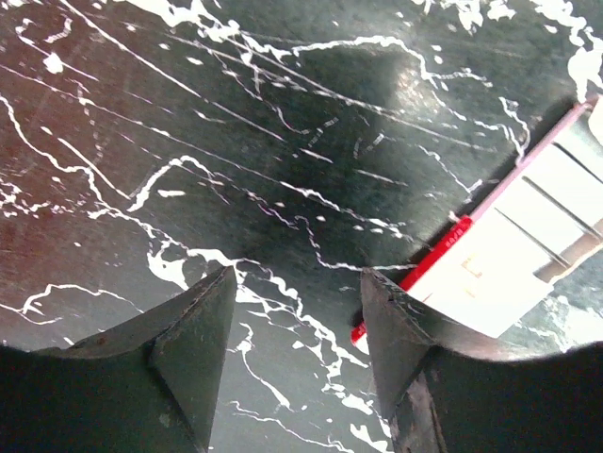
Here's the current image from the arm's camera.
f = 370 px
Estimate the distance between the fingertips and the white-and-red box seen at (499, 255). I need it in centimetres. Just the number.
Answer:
7.6
